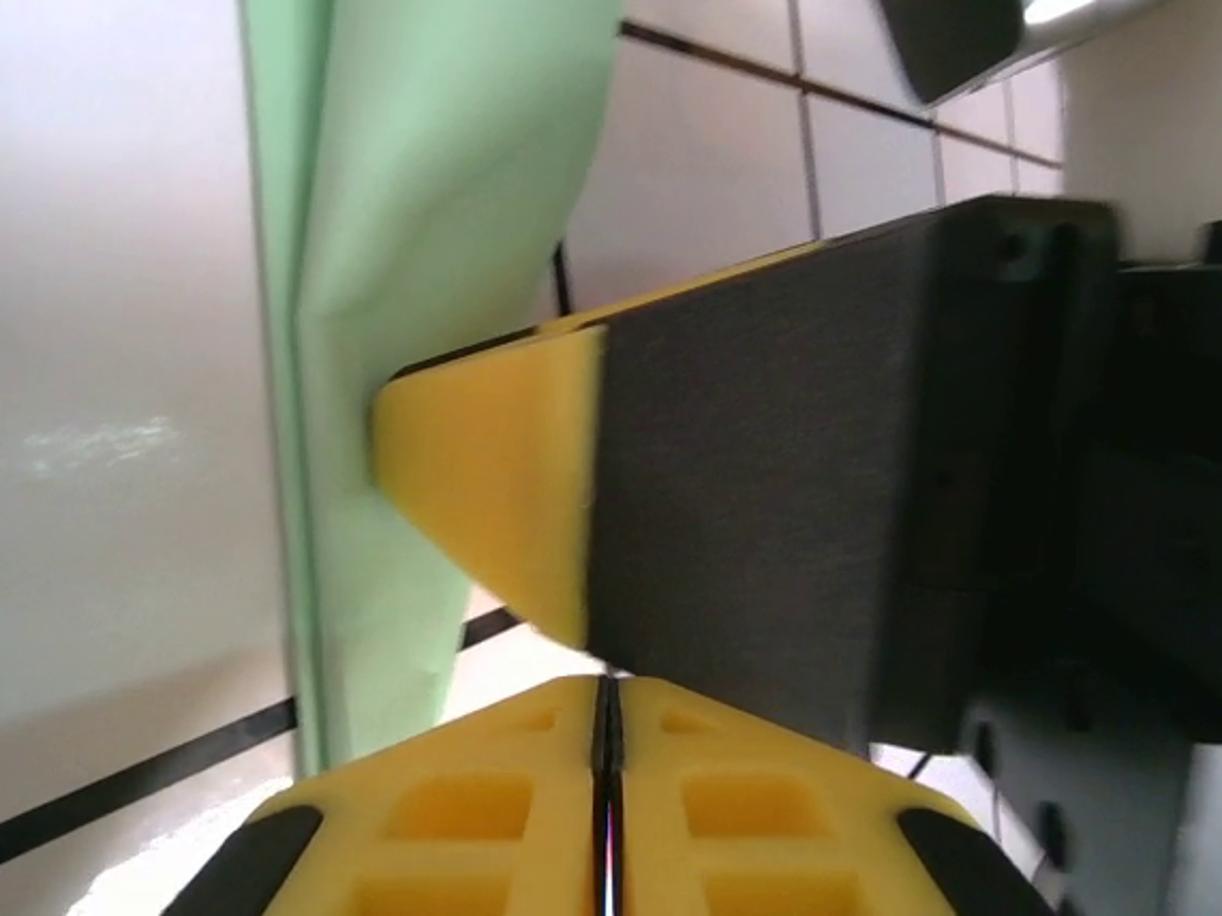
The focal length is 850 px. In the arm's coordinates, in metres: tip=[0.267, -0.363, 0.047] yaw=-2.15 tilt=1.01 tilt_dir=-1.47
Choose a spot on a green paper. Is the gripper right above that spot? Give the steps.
Green paper: at (433, 26)
Where the gripper would land: (398, 669)
Offset right in the image ≈ -0.007 m (measured parallel to the ground, though from here the point appears right of the landing spot)
Offset up in the image ≈ 0.086 m
Image right, in the arm's axes = (cos(yaw), sin(yaw)) = (cos(-2.15), sin(-2.15)) = (-0.547, -0.837)
Image up, in the arm's axes = (-sin(yaw), cos(yaw)) = (0.837, -0.547)
Move = offset right * image right + offset up * image up = -0.007 * (-0.547, -0.837) + 0.086 * (0.837, -0.547) = (0.076, -0.041) m
Target = tip + move = (0.267, -0.363) + (0.076, -0.041) = (0.343, -0.404) m
Length of the move = sqrt(0.076^2 + (-0.041)^2) = 0.086 m
Lined up (within 0.02 m)? 0.086 >= 0.02, so no
